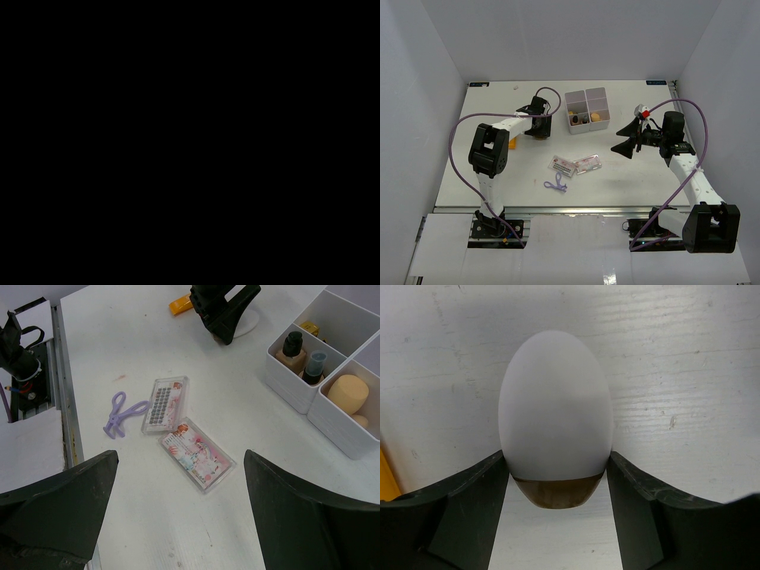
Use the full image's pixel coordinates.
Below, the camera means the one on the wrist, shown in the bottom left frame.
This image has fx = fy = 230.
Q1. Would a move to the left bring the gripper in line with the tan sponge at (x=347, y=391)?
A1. no

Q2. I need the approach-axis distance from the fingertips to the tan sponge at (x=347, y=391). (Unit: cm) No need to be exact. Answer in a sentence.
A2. The approach-axis offset between the TCP and the tan sponge at (x=347, y=391) is 13 centimetres.

